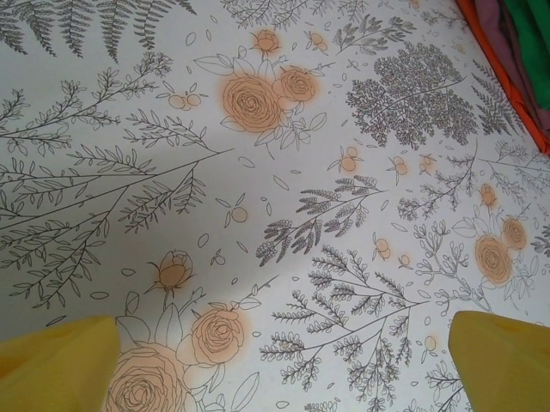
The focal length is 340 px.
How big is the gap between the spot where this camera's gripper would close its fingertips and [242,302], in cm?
8.7

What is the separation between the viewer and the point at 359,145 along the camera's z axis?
24.3 cm

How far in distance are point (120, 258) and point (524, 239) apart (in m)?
0.31

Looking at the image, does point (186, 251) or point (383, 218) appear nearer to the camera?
point (186, 251)

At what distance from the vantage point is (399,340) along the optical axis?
206 mm

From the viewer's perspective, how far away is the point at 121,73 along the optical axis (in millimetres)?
190

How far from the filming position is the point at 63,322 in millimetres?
145

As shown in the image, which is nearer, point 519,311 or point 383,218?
point 383,218

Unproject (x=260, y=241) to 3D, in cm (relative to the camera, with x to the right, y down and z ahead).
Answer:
(-1.0, 2.0, 19.1)

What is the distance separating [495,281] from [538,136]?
7.11 inches

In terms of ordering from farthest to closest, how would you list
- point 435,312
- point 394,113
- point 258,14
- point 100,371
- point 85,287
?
point 394,113 → point 258,14 → point 435,312 → point 85,287 → point 100,371

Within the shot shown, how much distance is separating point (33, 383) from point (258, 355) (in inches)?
4.76

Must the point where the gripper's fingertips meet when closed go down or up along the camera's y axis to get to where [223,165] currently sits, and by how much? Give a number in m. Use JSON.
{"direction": "up", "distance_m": 0.059}

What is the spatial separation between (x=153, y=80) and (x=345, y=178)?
13.6 centimetres

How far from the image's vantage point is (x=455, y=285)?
0.24 meters

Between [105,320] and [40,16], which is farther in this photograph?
[40,16]

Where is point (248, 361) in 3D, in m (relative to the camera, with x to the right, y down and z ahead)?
(-0.015, 0.079, 0.169)

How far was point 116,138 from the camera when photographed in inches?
7.00

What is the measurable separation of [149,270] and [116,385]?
51mm

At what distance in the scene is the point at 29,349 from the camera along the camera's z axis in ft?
0.24

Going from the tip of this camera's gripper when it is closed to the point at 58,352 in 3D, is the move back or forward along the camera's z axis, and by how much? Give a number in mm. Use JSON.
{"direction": "back", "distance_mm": 22}

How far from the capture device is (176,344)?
0.16 meters

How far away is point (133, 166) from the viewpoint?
17.7 centimetres

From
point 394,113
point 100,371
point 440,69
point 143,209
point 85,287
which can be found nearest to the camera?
point 100,371

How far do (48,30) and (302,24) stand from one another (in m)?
0.17

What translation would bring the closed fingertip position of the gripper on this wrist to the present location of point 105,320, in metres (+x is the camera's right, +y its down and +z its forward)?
(-0.049, -0.003, -0.004)

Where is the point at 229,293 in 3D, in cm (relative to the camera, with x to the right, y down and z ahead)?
(-2.5, 4.6, 17.6)
